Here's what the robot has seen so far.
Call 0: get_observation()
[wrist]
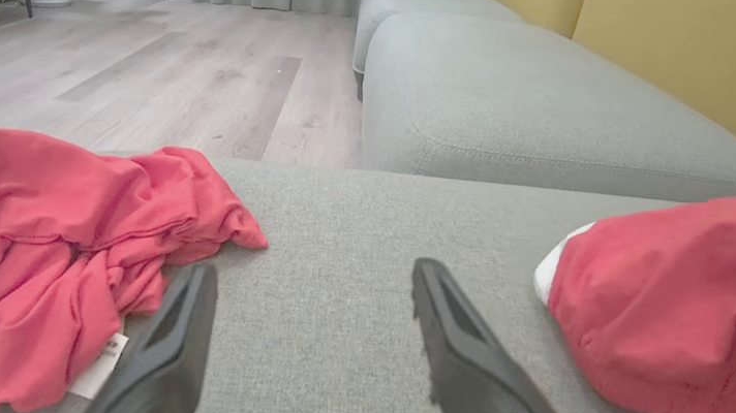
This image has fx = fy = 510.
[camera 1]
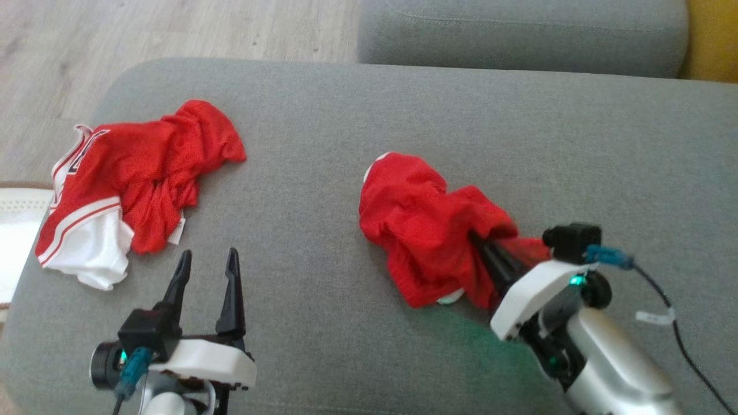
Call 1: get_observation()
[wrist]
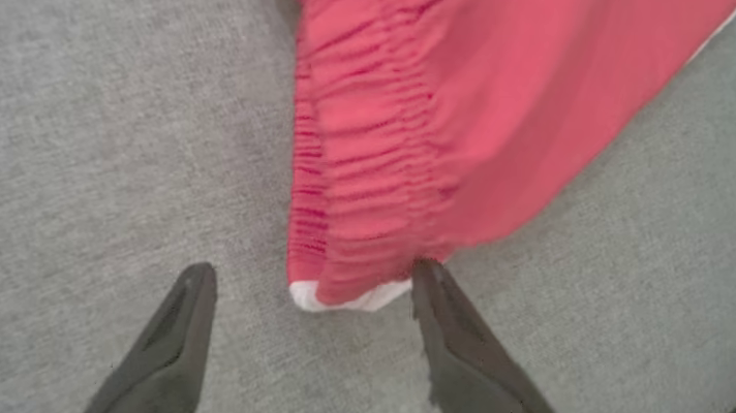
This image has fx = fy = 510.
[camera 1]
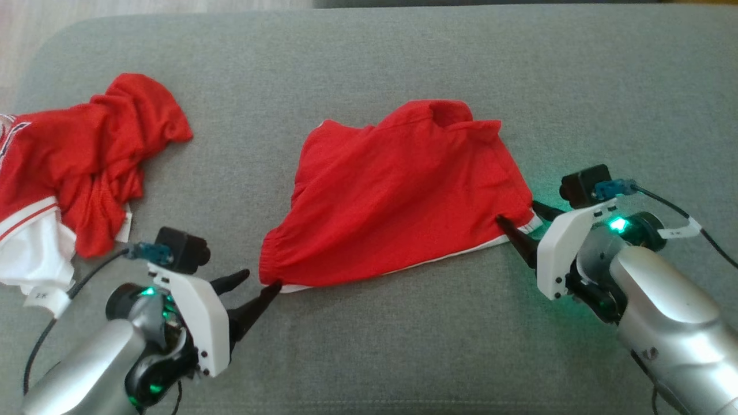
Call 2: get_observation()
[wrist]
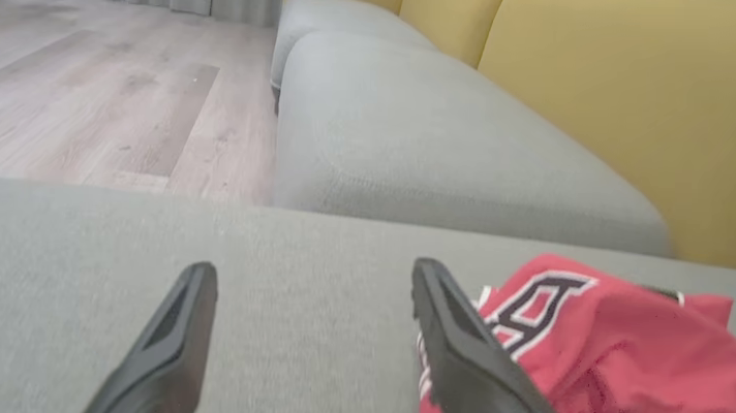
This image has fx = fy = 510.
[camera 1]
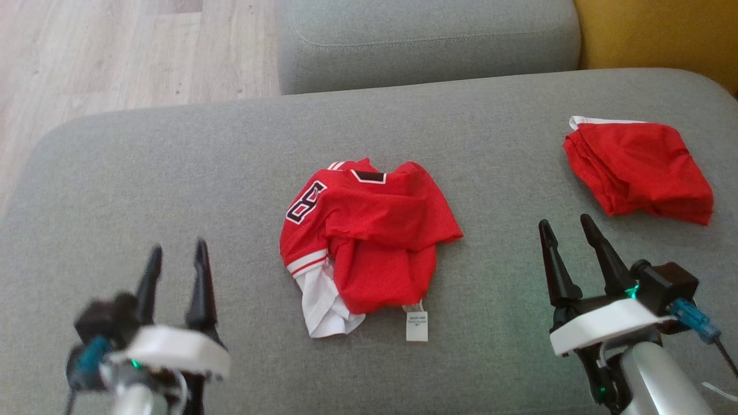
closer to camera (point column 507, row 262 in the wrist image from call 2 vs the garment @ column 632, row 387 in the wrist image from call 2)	the garment @ column 632, row 387 in the wrist image from call 2
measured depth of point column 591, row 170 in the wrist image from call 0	689 mm
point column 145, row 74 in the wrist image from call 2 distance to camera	1967 mm
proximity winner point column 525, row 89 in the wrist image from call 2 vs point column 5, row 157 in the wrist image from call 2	point column 5, row 157 in the wrist image from call 2
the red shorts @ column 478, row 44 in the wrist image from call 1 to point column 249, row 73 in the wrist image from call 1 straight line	58 mm
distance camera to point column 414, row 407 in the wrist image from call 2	271 mm
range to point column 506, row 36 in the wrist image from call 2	1559 mm
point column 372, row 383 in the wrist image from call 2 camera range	280 mm
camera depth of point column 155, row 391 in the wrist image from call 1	69 mm
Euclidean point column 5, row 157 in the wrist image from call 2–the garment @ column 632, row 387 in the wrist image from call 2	1362 mm
